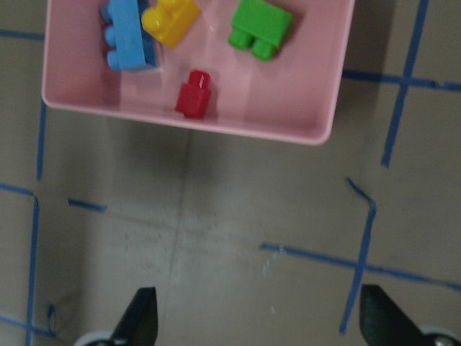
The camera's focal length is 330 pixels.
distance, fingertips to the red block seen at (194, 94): 31.2 cm
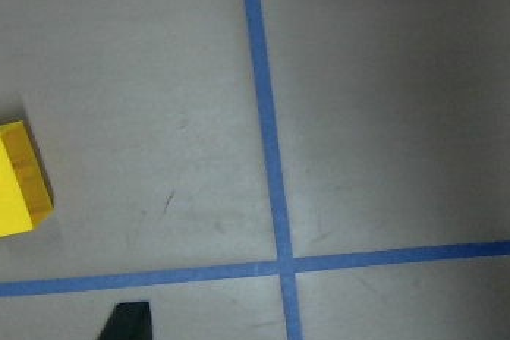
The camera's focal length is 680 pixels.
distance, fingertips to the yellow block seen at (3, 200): 31.0 cm
